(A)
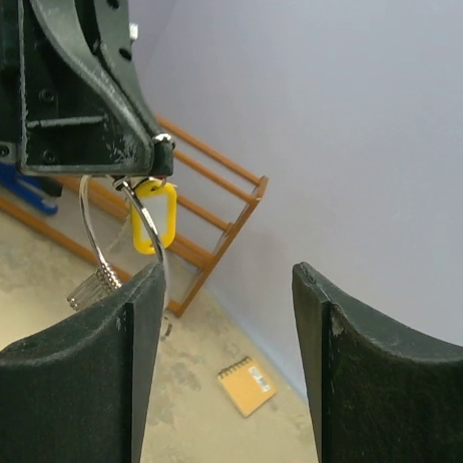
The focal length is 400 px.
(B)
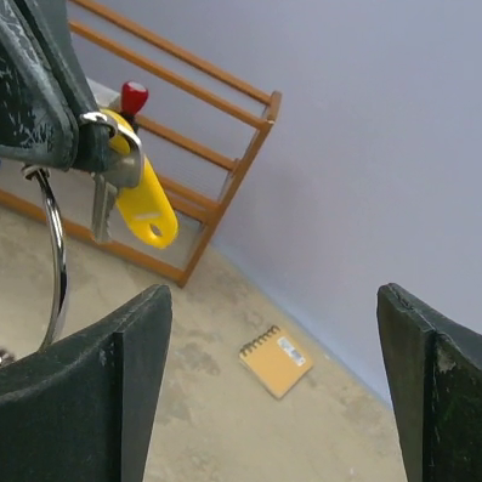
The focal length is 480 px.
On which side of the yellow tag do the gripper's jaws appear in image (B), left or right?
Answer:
right
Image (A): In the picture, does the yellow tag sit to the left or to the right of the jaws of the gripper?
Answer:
left
